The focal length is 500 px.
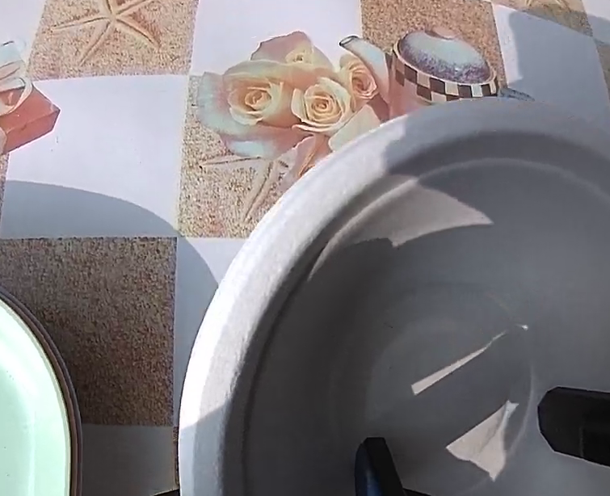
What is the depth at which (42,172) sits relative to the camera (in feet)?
0.408

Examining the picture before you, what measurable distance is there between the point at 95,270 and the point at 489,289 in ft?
0.333

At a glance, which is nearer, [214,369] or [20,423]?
[214,369]

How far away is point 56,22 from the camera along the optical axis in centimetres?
13.4

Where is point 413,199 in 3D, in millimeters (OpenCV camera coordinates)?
(22, -10, 98)

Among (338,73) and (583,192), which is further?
(338,73)

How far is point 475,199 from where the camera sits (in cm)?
10.3

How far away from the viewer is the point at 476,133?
0.298 ft

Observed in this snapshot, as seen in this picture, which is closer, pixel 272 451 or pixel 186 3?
pixel 272 451

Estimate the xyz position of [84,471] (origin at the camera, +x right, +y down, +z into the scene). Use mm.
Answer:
(-58, 57, 111)

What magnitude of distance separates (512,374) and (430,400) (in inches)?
0.99

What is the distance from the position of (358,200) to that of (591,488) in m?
0.103

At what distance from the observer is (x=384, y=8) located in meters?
0.146

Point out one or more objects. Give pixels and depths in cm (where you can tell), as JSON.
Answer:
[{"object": "white bowl", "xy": [464, 295]}, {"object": "table", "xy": [140, 166], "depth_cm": 12.8}]

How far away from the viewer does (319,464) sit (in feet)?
0.359

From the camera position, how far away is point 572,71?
0.152 metres

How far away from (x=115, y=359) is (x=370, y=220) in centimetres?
7.3

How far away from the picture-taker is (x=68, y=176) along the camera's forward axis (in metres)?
0.125
